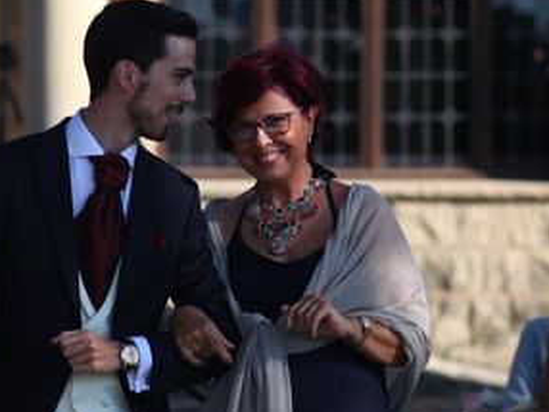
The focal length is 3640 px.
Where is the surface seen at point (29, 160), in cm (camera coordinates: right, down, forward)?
(-50, -9, 747)

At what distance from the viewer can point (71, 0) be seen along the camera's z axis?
1918 centimetres

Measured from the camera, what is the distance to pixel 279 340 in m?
7.80

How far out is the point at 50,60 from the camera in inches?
756

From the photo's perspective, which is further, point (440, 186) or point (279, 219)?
point (440, 186)

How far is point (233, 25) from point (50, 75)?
3.54 meters

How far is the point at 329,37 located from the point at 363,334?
49.1ft

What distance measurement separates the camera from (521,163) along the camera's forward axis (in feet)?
74.7

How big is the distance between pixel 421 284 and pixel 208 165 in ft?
48.1

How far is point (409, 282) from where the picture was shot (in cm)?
793

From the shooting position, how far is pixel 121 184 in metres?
7.49

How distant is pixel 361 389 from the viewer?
7.88 metres

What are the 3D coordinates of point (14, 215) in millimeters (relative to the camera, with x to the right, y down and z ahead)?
(-529, 20, 7407)

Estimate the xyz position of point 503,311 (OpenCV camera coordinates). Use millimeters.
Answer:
(1401, 645, 22257)

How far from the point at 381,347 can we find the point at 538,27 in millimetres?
15111

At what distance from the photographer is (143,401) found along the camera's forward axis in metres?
7.39

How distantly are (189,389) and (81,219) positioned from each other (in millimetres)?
589

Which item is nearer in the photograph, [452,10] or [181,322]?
[181,322]

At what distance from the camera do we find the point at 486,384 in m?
20.8

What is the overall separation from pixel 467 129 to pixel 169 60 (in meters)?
15.4

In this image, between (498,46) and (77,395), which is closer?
(77,395)
